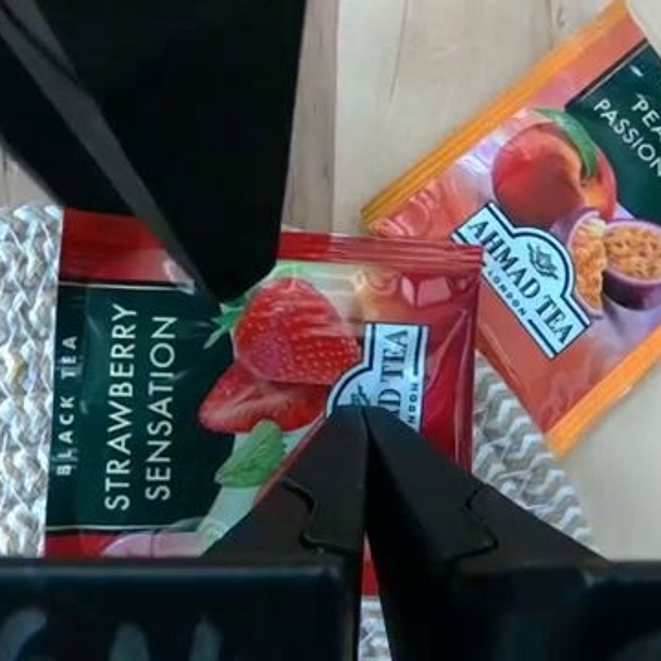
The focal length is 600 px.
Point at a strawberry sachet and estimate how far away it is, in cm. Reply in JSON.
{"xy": [199, 382], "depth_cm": 10.1}
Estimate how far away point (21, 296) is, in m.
0.10
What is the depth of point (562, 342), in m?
0.11
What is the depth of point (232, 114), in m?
0.09
